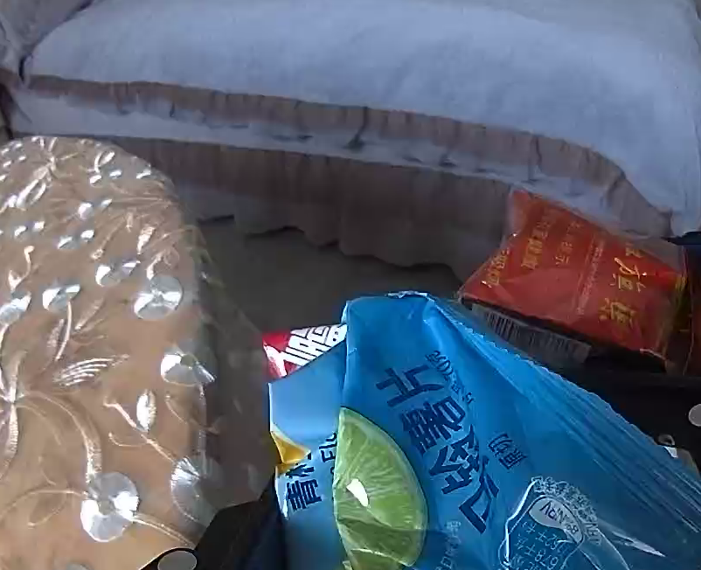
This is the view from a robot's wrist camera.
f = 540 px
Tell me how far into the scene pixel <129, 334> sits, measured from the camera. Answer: Approximately 21.8 centimetres.
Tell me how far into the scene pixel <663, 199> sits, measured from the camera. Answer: Approximately 59.2 centimetres.
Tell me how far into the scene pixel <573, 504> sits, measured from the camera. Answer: Approximately 7.0 centimetres.
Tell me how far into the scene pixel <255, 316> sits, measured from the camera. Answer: Approximately 100.0 centimetres.
